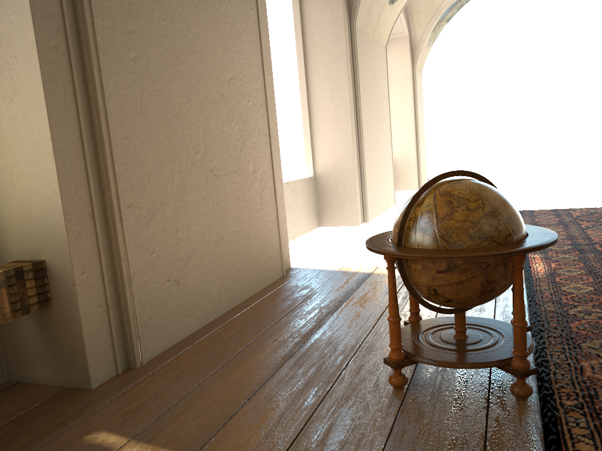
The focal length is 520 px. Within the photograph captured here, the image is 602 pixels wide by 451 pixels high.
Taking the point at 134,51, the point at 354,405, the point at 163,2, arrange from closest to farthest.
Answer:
1. the point at 354,405
2. the point at 134,51
3. the point at 163,2

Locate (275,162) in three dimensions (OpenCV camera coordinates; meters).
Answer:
(-0.36, -1.03, 7.28)

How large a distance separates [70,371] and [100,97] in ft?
7.05

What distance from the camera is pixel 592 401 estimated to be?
314cm

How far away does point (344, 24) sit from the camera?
1059 centimetres

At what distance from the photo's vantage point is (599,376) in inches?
135

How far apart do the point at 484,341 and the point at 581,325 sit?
1274mm

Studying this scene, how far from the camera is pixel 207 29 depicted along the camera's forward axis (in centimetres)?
553

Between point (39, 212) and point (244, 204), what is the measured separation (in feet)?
8.76

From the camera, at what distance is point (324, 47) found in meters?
10.8

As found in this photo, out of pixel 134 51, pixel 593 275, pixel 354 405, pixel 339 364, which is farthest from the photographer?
pixel 593 275

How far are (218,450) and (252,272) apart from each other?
3436 millimetres

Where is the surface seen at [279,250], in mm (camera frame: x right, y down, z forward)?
(-293, 199, 7116)

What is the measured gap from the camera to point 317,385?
374 centimetres

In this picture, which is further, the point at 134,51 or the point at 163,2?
the point at 163,2

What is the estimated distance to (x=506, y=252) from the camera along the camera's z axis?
3041 mm

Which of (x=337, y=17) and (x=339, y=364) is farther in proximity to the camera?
(x=337, y=17)

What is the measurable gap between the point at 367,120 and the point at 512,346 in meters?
8.86

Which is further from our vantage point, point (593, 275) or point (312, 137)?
point (312, 137)

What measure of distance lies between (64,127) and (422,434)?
10.6ft

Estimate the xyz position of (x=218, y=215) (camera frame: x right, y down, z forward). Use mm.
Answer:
(-890, -225, 5656)

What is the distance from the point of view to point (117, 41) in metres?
4.24

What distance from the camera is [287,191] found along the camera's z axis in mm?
9961
